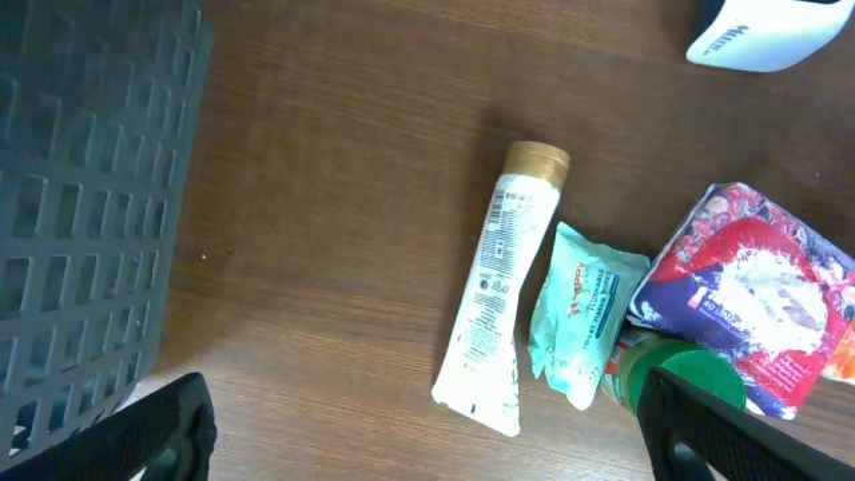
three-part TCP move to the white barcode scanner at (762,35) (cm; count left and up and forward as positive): (-24.9, +7.0, +28.5)
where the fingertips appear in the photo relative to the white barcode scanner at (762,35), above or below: below
